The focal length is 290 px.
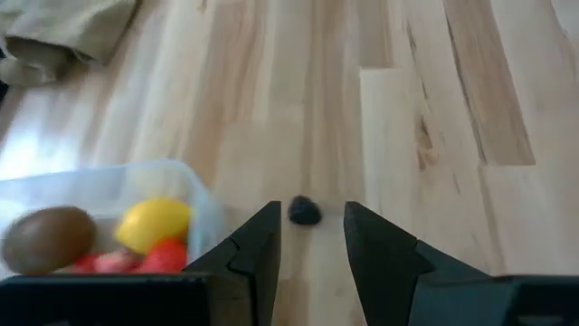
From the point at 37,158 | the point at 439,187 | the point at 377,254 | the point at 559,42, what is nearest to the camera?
the point at 377,254

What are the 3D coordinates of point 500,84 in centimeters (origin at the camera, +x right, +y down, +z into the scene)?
(17.9, -6.9, 24.8)

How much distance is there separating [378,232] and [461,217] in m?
0.168

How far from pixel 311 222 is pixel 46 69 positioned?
1.141ft

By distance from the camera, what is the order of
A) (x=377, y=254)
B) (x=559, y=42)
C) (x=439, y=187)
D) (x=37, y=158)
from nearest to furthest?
(x=377, y=254) → (x=439, y=187) → (x=559, y=42) → (x=37, y=158)

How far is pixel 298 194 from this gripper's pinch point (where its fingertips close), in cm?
12.8

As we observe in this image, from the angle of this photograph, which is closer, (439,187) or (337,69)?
(439,187)

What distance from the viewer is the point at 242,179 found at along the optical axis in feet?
0.815

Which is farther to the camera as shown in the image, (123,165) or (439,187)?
(123,165)

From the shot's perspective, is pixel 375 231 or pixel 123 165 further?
pixel 123 165

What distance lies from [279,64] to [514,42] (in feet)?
0.708

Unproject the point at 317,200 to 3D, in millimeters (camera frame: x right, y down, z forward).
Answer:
(21, 28, 233)

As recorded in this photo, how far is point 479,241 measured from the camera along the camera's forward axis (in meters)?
0.205

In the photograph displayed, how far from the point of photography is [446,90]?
0.253 metres

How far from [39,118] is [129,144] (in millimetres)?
122

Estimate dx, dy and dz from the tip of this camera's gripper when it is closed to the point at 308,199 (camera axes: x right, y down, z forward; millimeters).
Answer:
(3, 7, 116)

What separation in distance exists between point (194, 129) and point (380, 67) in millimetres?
182

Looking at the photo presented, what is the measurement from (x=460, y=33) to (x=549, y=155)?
0.133m

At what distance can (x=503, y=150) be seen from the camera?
0.225 metres

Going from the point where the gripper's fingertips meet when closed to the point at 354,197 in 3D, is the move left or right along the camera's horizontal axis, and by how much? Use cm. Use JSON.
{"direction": "right", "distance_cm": 3.9}

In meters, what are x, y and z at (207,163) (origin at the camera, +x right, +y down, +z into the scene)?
(-0.074, -0.002, 0.259)

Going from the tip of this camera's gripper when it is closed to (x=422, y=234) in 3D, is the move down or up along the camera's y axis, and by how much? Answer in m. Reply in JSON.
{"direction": "down", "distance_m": 0.031}

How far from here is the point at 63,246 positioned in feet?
0.716

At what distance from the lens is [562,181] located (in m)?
0.210

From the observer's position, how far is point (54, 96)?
317 millimetres

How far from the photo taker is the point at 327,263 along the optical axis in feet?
0.705

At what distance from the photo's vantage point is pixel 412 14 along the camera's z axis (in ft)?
0.942
